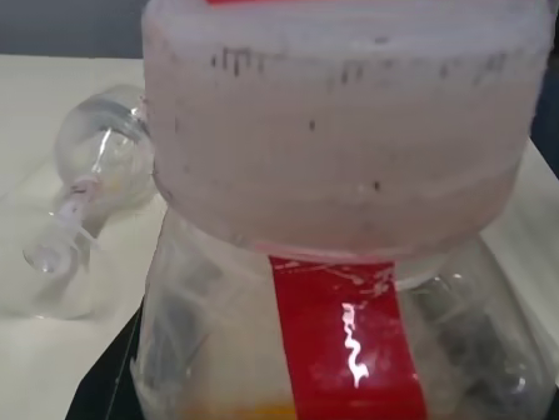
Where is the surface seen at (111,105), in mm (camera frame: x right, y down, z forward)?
(-109, -68, 320)

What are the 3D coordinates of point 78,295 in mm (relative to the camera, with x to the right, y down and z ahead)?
(-108, 46, 258)

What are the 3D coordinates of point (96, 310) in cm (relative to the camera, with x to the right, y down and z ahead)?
(-9.8, 5.4, 25.8)

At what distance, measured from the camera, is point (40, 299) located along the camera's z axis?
0.249 m

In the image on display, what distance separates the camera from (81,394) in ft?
0.209

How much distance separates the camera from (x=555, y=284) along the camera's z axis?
11.58 inches

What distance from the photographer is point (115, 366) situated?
2.60 inches

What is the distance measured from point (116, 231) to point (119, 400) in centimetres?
27.4

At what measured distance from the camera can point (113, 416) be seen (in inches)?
2.32

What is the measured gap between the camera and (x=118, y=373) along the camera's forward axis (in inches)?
2.57

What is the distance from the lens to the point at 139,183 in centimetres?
33.2

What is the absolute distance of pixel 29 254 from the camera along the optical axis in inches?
9.60

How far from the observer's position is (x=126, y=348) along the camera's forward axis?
6.8 cm
